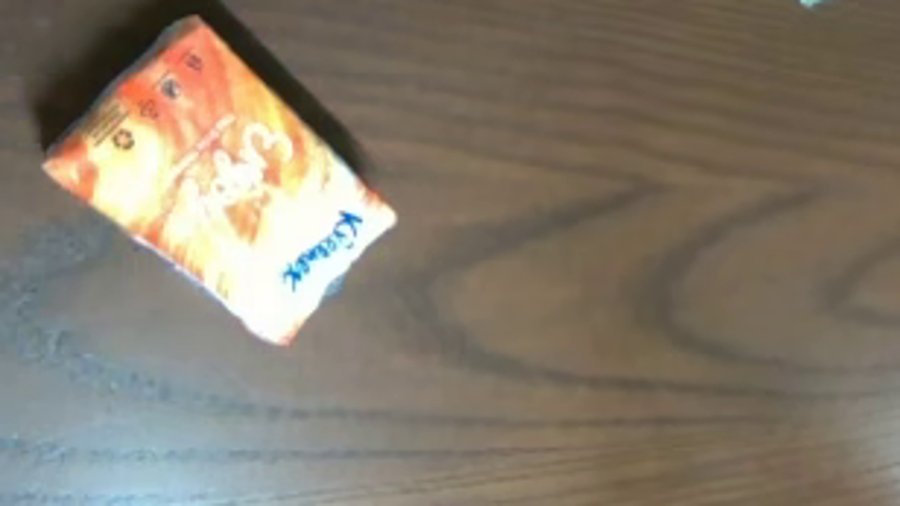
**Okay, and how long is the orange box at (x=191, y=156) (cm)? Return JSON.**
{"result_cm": 7.3}

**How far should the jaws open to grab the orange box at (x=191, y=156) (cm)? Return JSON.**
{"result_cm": 4.8}

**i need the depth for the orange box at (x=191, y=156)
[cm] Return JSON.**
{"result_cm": 23.3}

